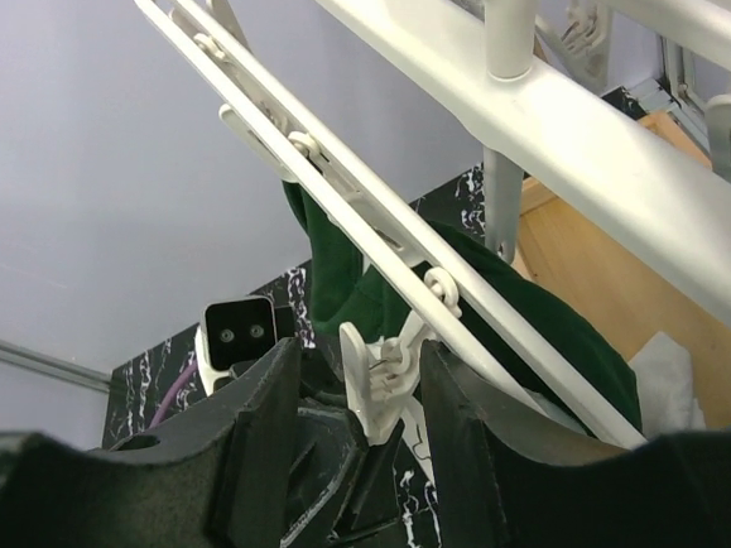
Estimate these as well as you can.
- between point (144, 208) and point (373, 461) which is further from camera
- Point (144, 208)
- Which one is farther, camera-wise: point (9, 375) or point (101, 244)?
- Point (9, 375)
- Give me the depth of point (283, 469).
- 119 mm
- I'd like the distance from the camera to point (322, 429).
- 184 mm
- distance from camera to point (275, 208)?
- 778 mm
